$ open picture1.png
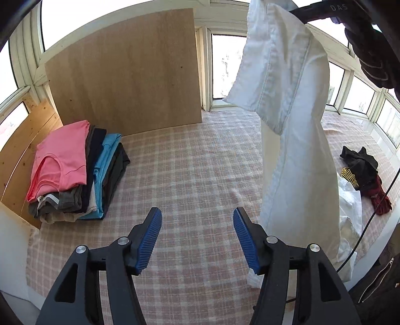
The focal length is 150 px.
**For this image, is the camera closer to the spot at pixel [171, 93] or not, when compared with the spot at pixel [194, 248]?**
No

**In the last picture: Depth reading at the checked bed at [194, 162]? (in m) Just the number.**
0.402

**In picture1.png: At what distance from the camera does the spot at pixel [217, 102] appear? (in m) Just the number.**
0.589

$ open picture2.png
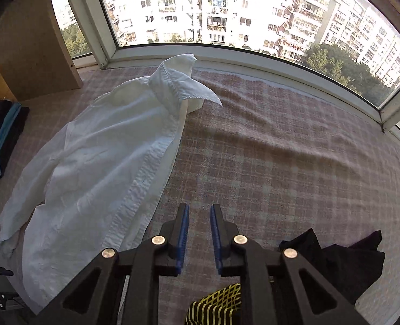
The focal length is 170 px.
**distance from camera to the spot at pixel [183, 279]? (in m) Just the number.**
0.195

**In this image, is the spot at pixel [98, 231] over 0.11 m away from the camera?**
Yes

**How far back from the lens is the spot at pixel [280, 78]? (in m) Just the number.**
0.338

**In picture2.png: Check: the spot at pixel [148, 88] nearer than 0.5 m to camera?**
Yes

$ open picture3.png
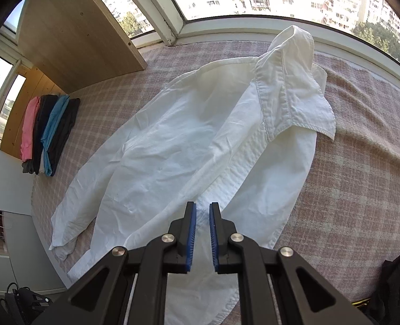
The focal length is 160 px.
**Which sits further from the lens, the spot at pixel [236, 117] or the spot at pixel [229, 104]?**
spot at pixel [229, 104]

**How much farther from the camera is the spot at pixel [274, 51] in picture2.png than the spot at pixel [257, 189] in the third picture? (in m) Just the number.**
0.181

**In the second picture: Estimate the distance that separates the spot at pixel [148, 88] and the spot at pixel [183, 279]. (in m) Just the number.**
0.316

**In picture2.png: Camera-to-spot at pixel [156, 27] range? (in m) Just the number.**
0.289

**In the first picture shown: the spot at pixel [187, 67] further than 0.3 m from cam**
Yes

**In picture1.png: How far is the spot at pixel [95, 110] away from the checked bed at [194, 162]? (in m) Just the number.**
0.392

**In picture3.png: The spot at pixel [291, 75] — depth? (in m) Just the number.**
0.141

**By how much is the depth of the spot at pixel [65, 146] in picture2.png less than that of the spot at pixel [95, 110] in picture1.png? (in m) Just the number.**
0.151

